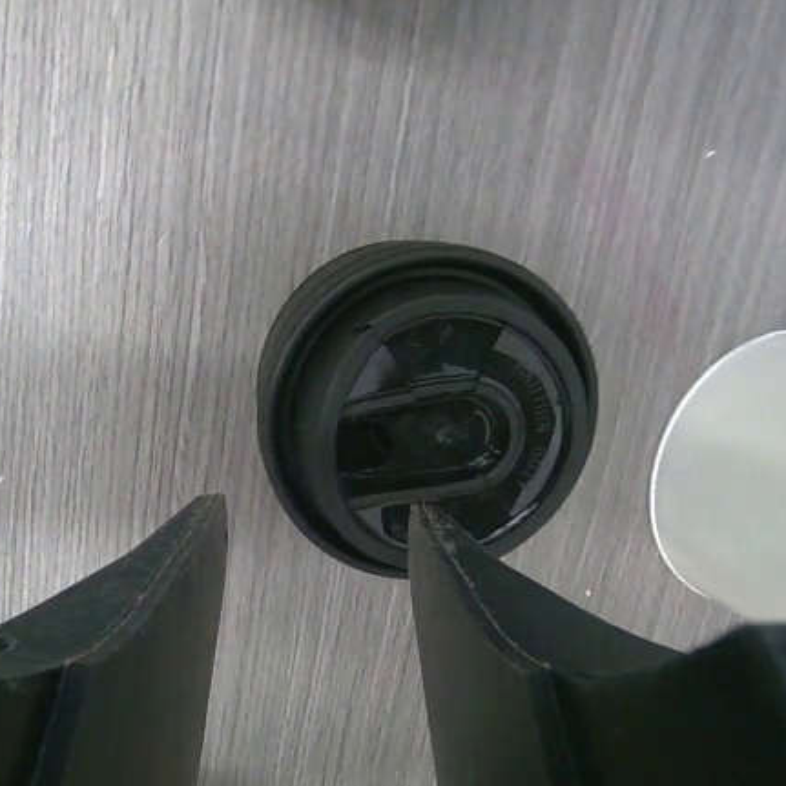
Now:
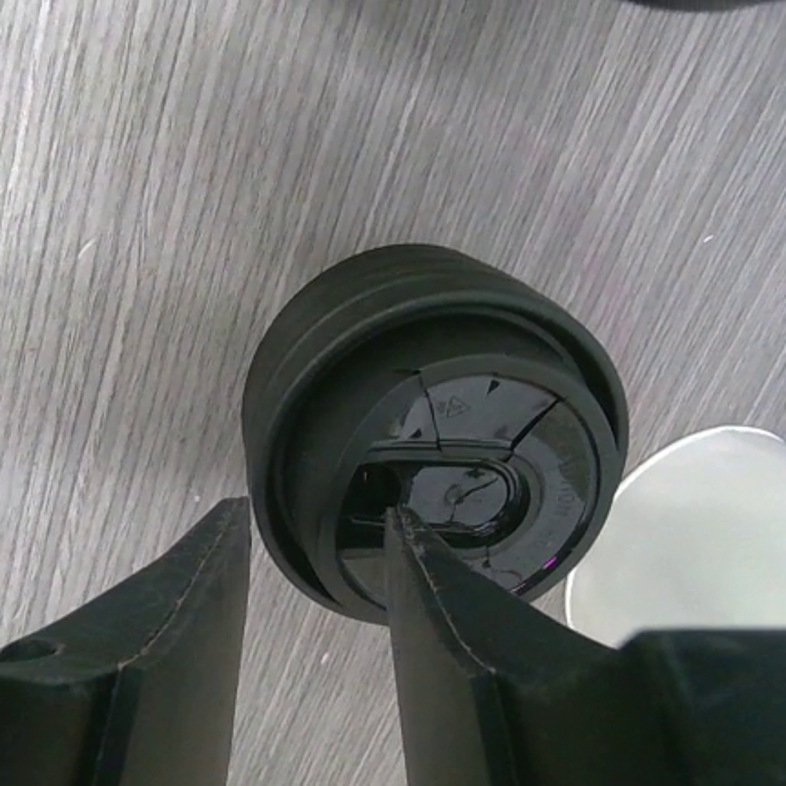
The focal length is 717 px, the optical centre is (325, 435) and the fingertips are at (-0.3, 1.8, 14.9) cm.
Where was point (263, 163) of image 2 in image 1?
[295, 147]
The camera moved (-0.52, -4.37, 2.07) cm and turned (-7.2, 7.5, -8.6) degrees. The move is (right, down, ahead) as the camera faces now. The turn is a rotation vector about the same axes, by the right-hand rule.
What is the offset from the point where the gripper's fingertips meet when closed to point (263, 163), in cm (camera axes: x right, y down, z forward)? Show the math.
Match in image 1: (295, 147)
Lens distortion: small
With the camera's turn undone = (295, 147) rotated by (7.2, -7.5, 8.6) degrees = (249, 24)
Disparity in y = 24 − 163 = -139 px
Pixels from centre = 24 − 435 = -411 px
Depth = (focal length × move down − pixels from centre × move ahead) / disparity = (717 × (-4.37) − (-411) × 2.07) / (-139) = (-3133.29 − (-850.77)) / (-139) = -2282.52 / (-139) = 16.4 cm
Right of the camera = (x − centre x) × depth / focal length = (263 − 325) × 16.4 / 717 = -1.4 cm
Down from the camera = (y − centre y) × depth / focal length = (163 − 435) × 16.4 / 717 = -6.2 cm
From the fingertips = (right, down, depth) − fingertips = (-1.4, -6.2, 16.4) − (-0.3, 1.8, 14.9) = (-1.1, -8.0, 1.5) cm
Between the fingers? no
